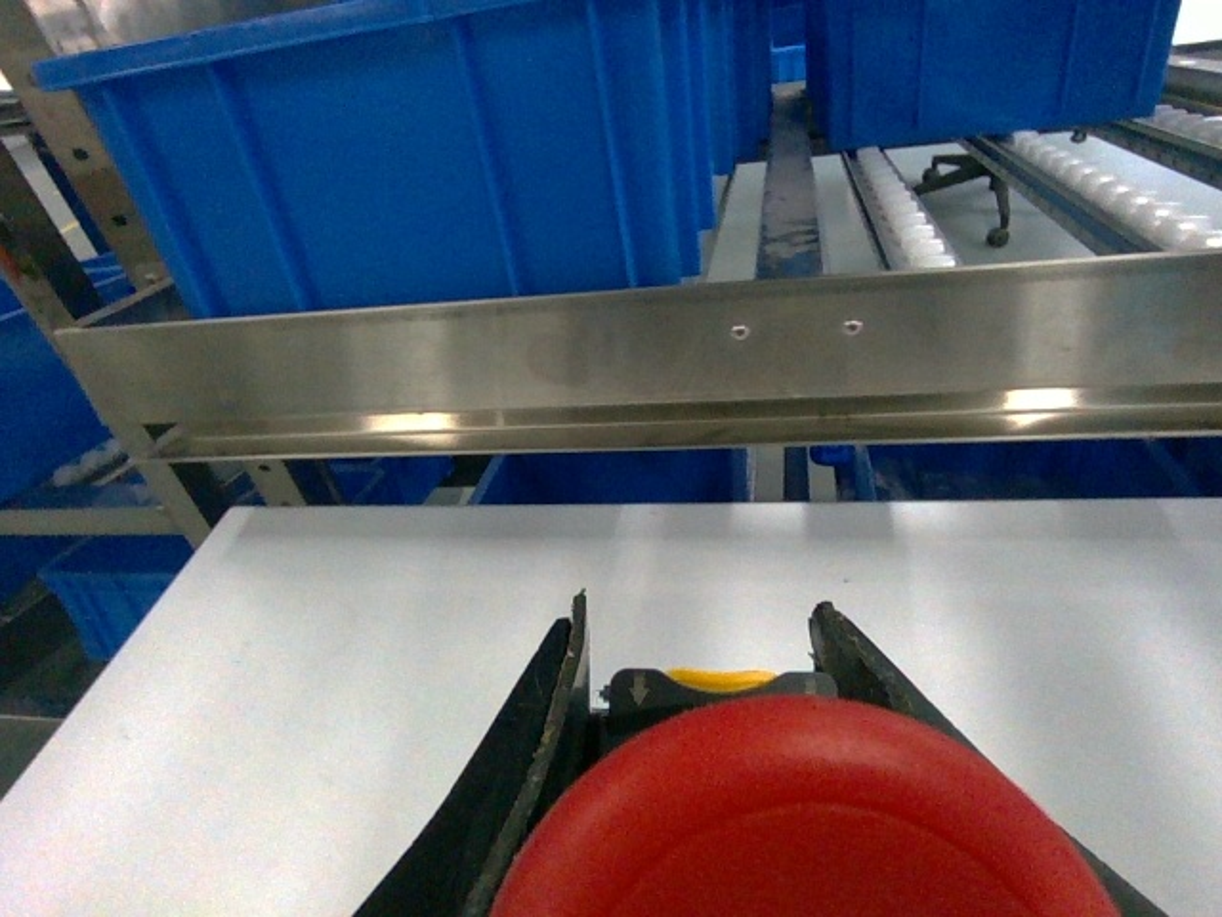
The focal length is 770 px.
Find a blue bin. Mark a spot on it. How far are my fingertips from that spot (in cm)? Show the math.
Where the fingertips would meet: pixel (694, 649), depth: about 10.0 cm
Blue bin: pixel (902, 71), depth: about 76.7 cm
Forward = object depth - fingertip depth = 76.7 - 10.0 = 66.7 cm
Right of the fingertips: about 26.6 cm
Down from the fingertips: about -42.8 cm
Distance = sqrt(forward^2 + right^2 + down^2) = sqrt(66.7^2 + 26.6^2 + (-42.8)^2) = 83.6 cm
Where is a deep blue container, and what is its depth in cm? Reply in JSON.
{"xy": [363, 151], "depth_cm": 40.1}
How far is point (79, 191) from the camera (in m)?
0.51
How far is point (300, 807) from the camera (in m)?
0.40
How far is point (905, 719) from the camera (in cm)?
7.3
